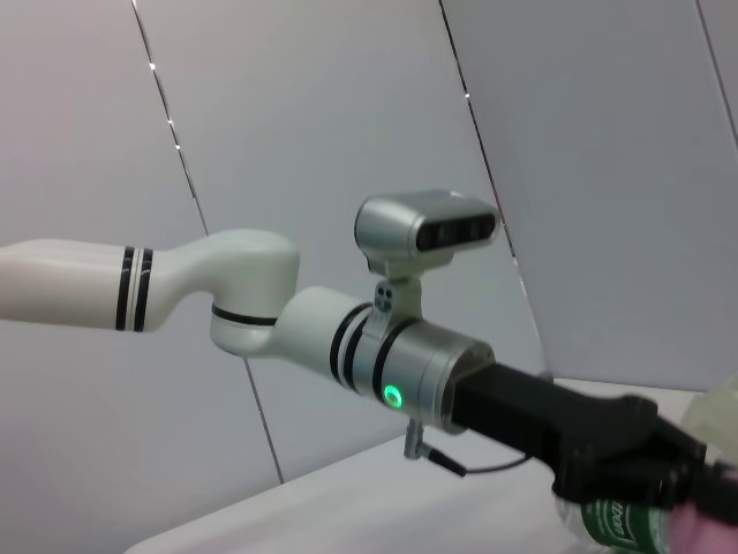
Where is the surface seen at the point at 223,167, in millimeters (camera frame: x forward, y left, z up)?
(877, 193, 138)

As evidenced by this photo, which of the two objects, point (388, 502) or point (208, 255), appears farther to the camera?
point (388, 502)

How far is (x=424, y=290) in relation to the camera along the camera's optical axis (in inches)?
37.55

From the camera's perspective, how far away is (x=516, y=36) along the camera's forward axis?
852 mm

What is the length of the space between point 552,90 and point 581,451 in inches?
21.92

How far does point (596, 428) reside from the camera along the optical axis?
376 mm

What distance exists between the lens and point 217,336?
53.1 cm

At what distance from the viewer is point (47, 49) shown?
81.6 centimetres

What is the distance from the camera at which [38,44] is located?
812 millimetres

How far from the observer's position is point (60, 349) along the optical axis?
31.99 inches

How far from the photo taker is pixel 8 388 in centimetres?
79.3

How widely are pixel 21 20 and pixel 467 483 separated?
71.1 centimetres

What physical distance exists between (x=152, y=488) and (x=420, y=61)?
0.650 metres

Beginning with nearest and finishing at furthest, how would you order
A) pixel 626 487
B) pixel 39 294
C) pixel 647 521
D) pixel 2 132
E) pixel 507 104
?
pixel 626 487
pixel 647 521
pixel 39 294
pixel 2 132
pixel 507 104

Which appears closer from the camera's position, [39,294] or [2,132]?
[39,294]

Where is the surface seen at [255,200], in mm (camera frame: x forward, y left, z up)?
(888, 154, 99)

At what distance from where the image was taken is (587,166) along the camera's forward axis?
804 mm

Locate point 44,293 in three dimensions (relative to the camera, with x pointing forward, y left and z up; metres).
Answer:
(0.477, 0.225, -0.010)

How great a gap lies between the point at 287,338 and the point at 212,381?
39.8cm

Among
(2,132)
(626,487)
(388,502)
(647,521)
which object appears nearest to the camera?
(626,487)

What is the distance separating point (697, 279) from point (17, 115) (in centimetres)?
75.9

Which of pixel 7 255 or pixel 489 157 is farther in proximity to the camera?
pixel 489 157

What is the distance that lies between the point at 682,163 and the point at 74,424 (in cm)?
71.4
